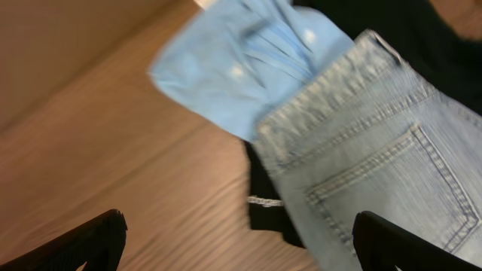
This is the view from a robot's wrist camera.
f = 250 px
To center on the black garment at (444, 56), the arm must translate right.
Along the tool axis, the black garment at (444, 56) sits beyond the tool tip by 21.6 cm.
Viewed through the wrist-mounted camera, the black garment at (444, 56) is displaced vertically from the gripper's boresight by 3.8 cm up.
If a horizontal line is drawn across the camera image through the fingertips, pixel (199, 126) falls above it.
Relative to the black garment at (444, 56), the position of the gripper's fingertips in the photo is lower.
